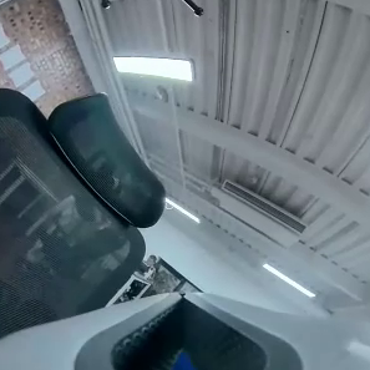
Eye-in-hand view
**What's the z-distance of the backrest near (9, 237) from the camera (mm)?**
219 mm

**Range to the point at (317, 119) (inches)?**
59.5 in

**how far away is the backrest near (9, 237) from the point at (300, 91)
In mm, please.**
2001 mm

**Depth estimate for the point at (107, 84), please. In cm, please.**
245.1 cm

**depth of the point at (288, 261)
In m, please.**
3.057 m

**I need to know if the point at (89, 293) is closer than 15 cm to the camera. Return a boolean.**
False

